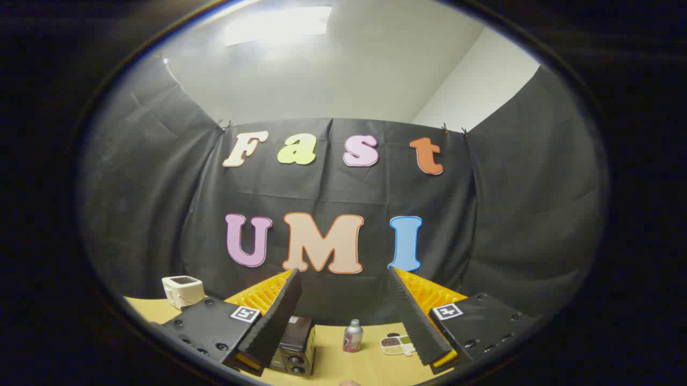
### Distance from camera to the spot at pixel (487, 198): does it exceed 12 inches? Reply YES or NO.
YES

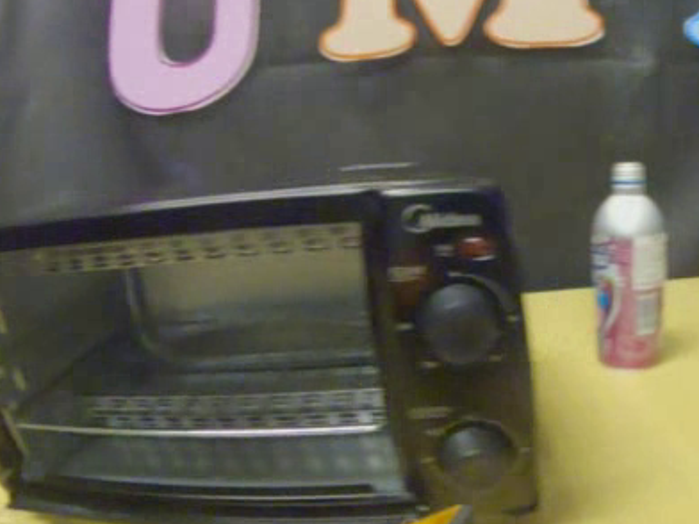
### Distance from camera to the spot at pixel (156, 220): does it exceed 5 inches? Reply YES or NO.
YES

